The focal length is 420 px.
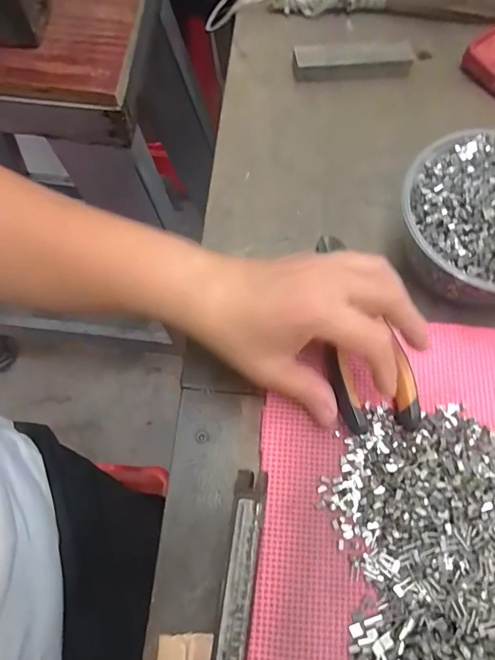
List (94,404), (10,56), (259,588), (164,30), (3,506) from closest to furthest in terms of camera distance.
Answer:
(3,506), (259,588), (10,56), (164,30), (94,404)

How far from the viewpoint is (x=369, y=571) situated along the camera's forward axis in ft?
0.770

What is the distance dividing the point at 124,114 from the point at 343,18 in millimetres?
244

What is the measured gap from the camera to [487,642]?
209 millimetres

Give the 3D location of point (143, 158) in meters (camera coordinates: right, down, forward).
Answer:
(-0.127, -0.203, 0.548)

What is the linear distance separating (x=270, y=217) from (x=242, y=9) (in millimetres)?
249

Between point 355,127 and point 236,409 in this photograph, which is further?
point 355,127

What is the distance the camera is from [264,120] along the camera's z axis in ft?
1.347

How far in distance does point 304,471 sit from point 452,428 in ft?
0.327

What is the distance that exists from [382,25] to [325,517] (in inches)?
18.71

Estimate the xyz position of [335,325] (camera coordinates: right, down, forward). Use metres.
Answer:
(0.046, -0.001, 0.226)

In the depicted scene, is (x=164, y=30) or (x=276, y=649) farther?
(x=164, y=30)

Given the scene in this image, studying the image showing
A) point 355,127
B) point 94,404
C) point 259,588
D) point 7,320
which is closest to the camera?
point 259,588

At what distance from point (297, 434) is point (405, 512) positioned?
0.080 meters

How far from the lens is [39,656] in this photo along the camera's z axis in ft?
0.885

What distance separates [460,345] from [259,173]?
0.216 m

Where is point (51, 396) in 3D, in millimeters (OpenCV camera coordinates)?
(-472, 166, 998)

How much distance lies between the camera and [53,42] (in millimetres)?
504

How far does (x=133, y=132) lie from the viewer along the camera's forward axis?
0.523 meters

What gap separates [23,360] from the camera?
1032 mm

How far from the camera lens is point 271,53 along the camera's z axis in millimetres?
448

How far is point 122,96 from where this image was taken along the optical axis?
0.492m

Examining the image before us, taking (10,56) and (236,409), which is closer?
(236,409)
